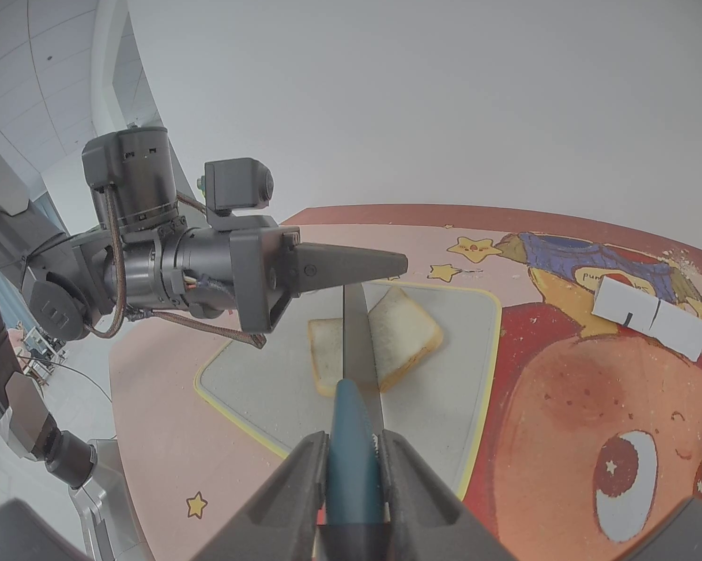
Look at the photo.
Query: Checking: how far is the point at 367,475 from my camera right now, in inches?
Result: It's 2.4 in away.
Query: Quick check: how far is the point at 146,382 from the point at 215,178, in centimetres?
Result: About 27.3 cm apart.
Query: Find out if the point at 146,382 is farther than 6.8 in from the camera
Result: yes
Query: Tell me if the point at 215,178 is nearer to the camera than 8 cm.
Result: no
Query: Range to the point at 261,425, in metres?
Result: 0.156 m or so.
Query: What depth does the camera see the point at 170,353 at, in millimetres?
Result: About 270 mm.
